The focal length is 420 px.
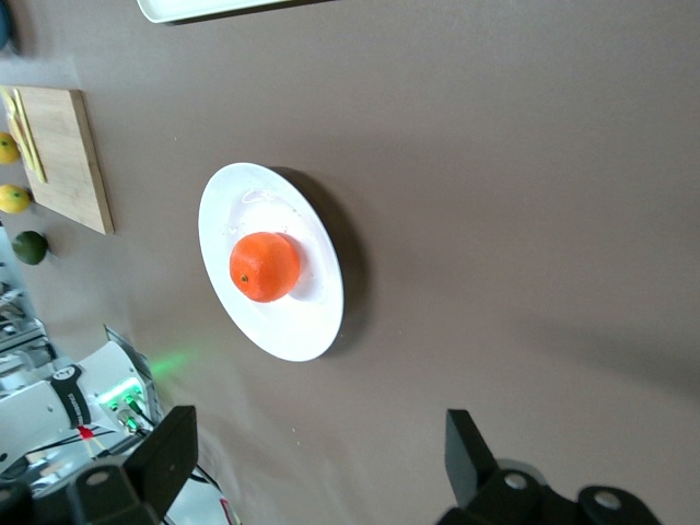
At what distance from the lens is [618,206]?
0.26m

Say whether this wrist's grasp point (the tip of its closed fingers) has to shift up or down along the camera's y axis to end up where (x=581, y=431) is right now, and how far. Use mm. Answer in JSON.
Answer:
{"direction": "down", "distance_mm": 71}

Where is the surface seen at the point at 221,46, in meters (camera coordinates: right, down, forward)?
(-0.136, -0.226, 0.435)

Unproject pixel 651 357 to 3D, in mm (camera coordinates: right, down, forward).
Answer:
(199, 62, 279)

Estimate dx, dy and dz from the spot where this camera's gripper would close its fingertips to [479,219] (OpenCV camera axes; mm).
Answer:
(107, -94, 159)

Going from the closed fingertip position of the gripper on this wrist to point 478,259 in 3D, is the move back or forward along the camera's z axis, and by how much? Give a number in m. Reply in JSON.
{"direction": "forward", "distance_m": 0.171}

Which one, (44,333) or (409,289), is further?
(44,333)

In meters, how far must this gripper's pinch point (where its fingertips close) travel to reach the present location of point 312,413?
0.41

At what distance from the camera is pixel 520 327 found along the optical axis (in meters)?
0.33

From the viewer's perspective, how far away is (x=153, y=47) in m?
0.51

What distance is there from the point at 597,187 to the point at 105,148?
0.70 meters

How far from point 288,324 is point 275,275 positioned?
8.9 cm

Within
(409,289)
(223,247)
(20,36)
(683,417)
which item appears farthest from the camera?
(20,36)

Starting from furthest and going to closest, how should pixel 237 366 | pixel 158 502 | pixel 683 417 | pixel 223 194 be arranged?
pixel 237 366 > pixel 223 194 > pixel 683 417 > pixel 158 502

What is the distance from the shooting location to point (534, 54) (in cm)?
26.5

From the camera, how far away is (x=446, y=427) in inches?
5.73

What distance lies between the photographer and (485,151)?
0.996 ft

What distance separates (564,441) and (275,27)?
43.5cm

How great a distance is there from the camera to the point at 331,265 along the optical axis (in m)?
0.41

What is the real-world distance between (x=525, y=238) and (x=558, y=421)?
15.3cm

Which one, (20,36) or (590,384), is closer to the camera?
(590,384)

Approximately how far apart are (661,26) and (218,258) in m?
0.46

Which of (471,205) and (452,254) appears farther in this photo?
(452,254)

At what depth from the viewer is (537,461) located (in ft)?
1.18

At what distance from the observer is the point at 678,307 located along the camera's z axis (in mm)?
261

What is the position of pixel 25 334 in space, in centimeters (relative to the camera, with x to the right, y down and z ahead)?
(-120.8, 25.8, 154.8)

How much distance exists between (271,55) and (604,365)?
385 mm
